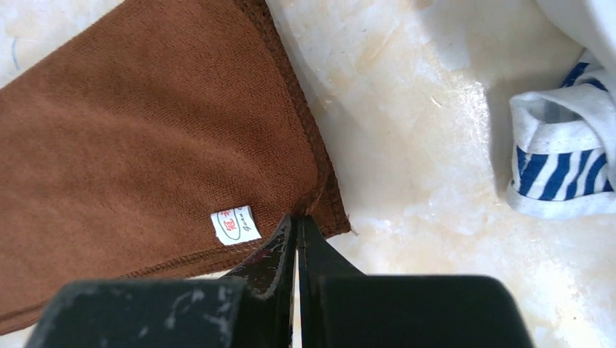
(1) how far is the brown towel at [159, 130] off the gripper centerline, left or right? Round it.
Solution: 8 cm left, approximately.
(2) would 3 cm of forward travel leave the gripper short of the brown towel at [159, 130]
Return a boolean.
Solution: True
